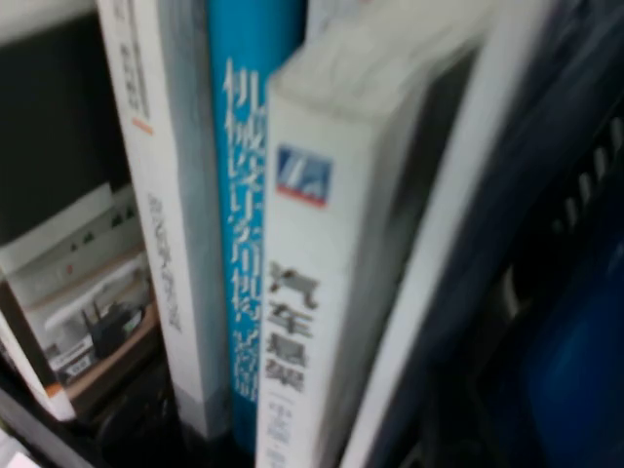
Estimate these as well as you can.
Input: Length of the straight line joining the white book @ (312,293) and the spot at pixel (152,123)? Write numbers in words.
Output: Six centimetres.
